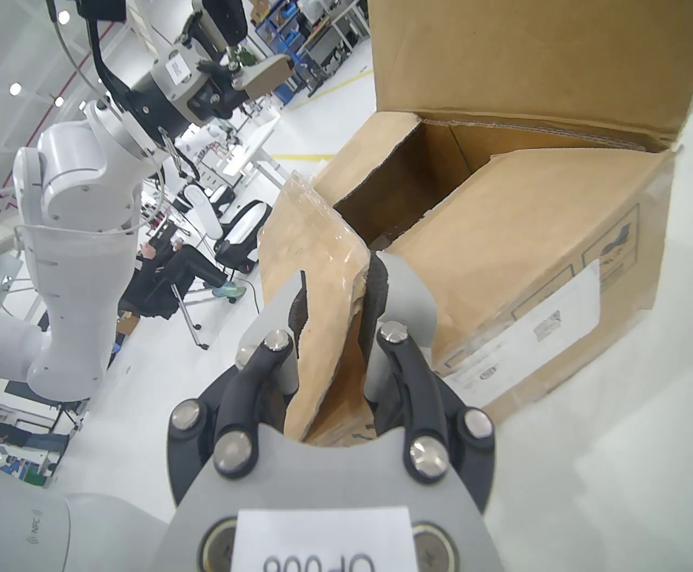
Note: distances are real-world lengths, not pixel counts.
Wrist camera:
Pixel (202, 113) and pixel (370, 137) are 6.9 inches apart.
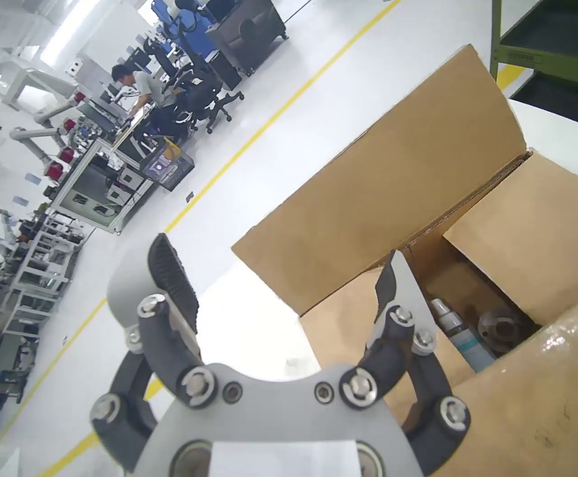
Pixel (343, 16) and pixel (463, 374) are 132.3 inches apart.
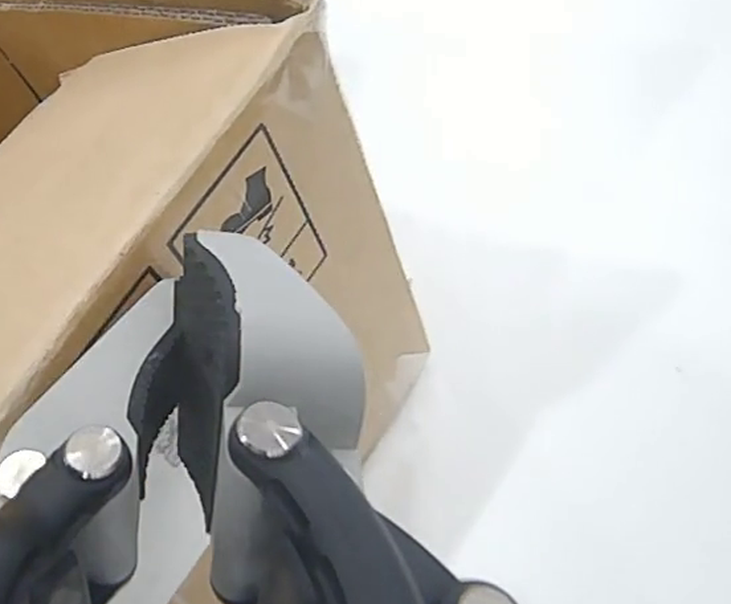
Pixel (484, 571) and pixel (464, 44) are 10.3 inches apart.
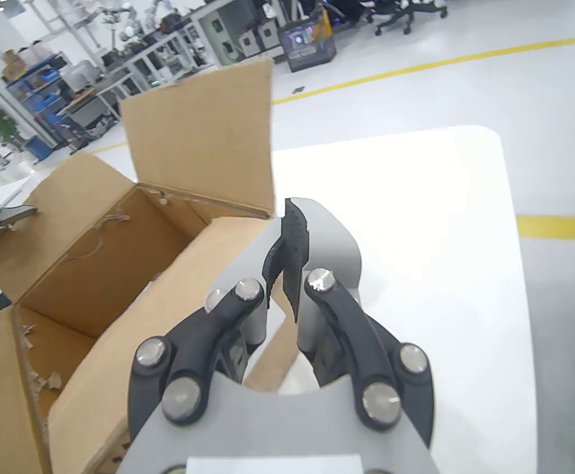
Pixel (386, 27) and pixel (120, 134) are 150.5 inches apart.
